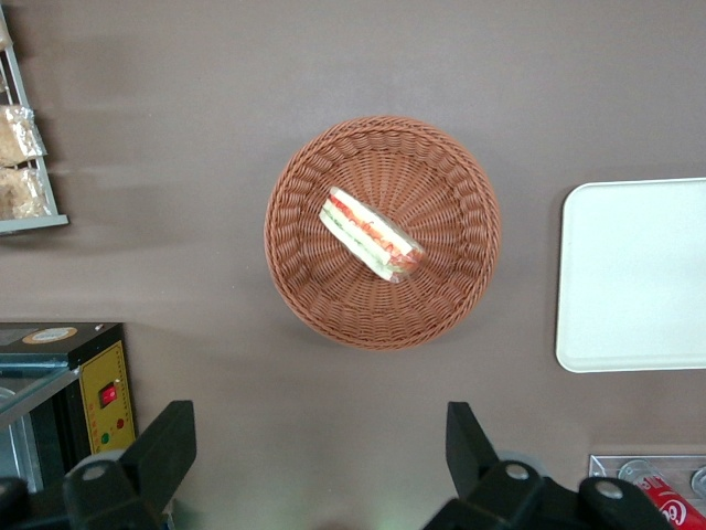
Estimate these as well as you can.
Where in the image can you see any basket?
(314, 304)

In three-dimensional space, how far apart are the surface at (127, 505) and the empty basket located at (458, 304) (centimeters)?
I don't see any empty basket in this image.

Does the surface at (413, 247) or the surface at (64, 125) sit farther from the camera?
The more distant is the surface at (64, 125).

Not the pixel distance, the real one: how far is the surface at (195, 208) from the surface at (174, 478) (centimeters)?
50.9 cm

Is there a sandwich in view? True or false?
true

